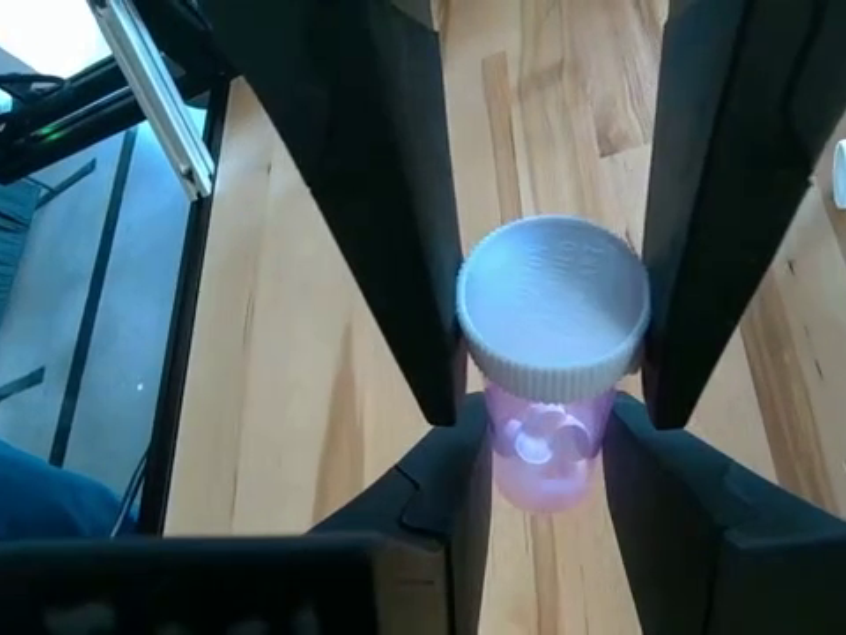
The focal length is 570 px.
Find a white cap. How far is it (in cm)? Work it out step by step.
Pixel: (550, 288)
Edge pixels: (457, 308), (649, 308)
Span in pixels = 649 − 457 = 192 px
Physical span ≈ 2.4 cm
Distance from the camera = focal length × physical span / span in pixels = 570 × 2.4 / 192 = 7.1 cm
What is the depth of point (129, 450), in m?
1.542
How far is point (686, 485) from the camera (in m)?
0.069
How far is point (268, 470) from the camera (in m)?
0.301
